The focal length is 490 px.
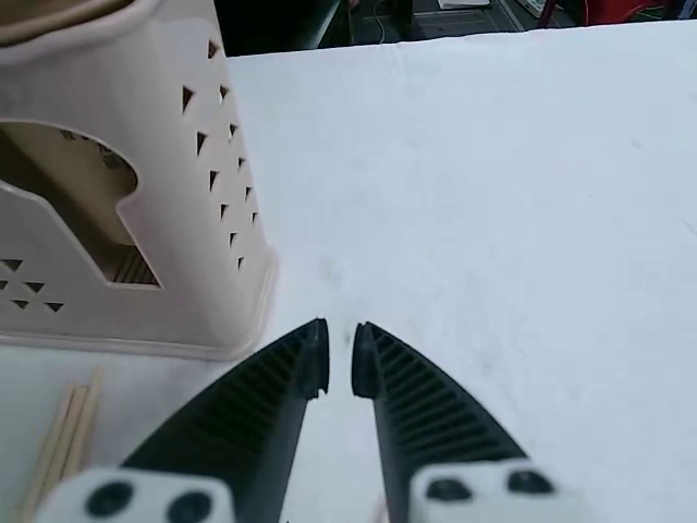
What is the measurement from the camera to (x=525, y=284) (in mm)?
259

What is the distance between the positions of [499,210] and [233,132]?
0.553 feet

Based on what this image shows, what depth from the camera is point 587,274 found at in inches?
10.36

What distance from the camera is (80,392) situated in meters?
0.223

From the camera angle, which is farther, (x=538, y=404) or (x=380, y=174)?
(x=380, y=174)

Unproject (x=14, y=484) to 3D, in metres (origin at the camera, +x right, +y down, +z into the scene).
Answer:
(-0.140, 0.091, 0.199)

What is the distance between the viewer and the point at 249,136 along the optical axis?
340 millimetres

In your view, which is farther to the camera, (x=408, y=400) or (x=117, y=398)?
(x=117, y=398)

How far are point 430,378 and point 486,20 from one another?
2.142m

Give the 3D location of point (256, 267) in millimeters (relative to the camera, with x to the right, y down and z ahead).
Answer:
(-49, 3, 236)

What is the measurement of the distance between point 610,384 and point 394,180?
165 mm

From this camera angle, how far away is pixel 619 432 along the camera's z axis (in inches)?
8.36

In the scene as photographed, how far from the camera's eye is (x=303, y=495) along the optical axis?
197 millimetres

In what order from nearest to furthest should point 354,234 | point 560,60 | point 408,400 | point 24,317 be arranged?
point 408,400 → point 24,317 → point 354,234 → point 560,60

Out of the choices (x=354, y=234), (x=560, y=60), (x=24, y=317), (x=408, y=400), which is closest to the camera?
(x=408, y=400)

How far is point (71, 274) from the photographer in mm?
185

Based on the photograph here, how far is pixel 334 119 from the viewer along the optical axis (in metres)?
0.350

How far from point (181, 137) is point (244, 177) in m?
0.063

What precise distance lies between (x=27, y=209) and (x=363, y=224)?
17.0cm

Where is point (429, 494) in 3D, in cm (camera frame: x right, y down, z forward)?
(1.1, 3.5, 7.4)

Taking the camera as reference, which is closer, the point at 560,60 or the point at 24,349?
the point at 24,349

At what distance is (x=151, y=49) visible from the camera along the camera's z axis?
0.398 feet
